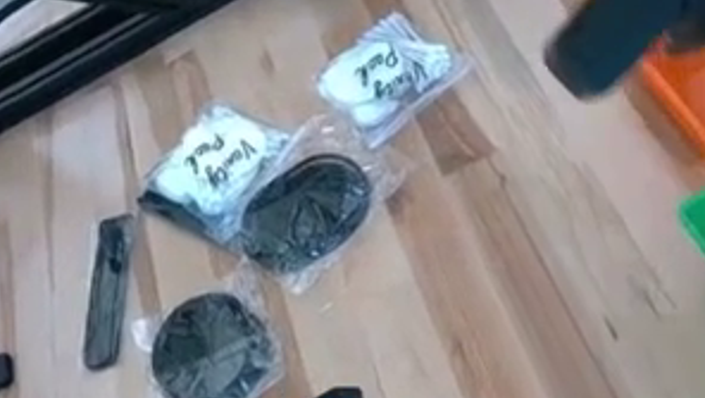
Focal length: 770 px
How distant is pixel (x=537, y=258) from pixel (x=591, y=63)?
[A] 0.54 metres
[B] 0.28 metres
[B]
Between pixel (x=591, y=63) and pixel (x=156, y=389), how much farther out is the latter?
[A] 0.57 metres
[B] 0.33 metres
[B]
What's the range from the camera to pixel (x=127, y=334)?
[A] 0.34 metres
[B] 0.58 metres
[B]
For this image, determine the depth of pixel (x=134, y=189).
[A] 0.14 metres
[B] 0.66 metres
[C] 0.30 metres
[B]
